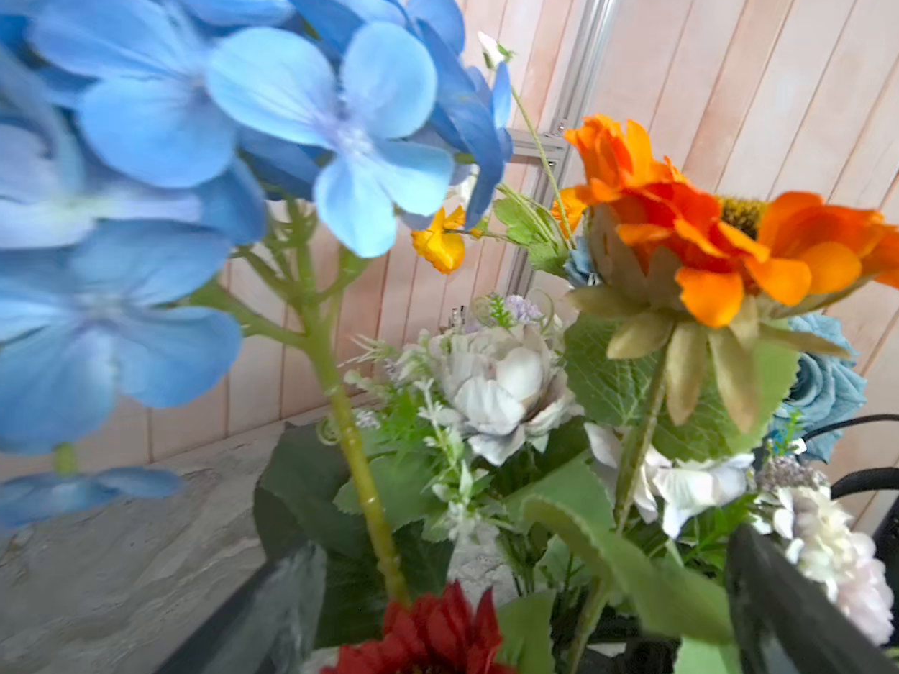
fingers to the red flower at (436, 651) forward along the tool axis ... 30 millimeters
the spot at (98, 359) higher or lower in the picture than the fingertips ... higher
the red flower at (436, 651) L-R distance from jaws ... left by 27 millimeters
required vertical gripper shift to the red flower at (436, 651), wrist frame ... down by 87 millimeters
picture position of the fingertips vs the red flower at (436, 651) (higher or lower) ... higher
